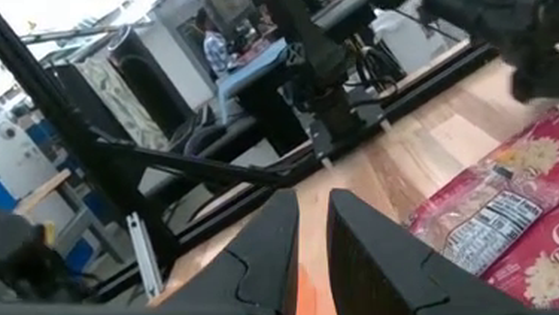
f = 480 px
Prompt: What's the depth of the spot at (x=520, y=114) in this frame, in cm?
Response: Somewhere near 62.3 cm.

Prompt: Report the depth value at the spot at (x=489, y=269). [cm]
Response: About 35.9 cm from the camera.

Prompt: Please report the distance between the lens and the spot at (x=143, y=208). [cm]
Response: Somewhere near 93.0 cm.

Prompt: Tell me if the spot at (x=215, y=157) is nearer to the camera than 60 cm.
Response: no

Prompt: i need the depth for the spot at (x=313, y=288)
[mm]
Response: 560 mm or so.

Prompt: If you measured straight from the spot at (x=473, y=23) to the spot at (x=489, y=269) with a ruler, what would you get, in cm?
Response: Roughly 25.3 cm.

